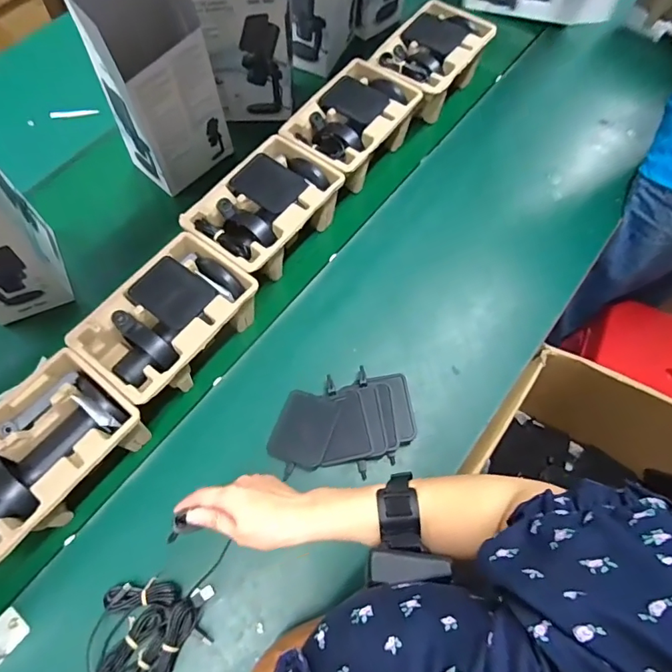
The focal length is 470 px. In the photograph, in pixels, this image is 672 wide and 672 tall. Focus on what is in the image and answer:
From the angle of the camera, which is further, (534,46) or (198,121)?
(534,46)

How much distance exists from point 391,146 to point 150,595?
81.7 cm

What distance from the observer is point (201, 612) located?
54.7 cm

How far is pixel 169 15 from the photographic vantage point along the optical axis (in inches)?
27.71

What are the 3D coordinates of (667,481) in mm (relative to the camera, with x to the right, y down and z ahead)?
(533, 236, 772)

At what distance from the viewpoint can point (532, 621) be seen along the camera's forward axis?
0.706ft

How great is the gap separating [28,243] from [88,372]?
0.205 metres

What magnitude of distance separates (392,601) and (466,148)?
33.33 inches

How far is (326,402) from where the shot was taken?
0.658 metres

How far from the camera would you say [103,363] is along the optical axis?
621 millimetres

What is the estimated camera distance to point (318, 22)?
895 millimetres

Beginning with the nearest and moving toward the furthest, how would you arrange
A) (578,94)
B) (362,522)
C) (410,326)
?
(362,522), (410,326), (578,94)

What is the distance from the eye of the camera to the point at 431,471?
0.640m

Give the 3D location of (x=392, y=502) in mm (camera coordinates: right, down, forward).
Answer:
(48, 146, 404)

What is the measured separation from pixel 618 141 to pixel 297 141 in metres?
0.665

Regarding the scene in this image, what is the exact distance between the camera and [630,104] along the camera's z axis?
101.6cm

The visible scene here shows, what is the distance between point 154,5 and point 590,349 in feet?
3.529

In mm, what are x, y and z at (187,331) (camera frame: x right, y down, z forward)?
(-197, -5, 607)

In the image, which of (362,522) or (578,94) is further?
(578,94)

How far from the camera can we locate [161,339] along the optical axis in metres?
0.613

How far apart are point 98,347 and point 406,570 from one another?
48.1 cm

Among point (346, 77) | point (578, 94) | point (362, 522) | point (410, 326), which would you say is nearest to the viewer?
point (362, 522)

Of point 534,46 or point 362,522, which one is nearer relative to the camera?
point 362,522
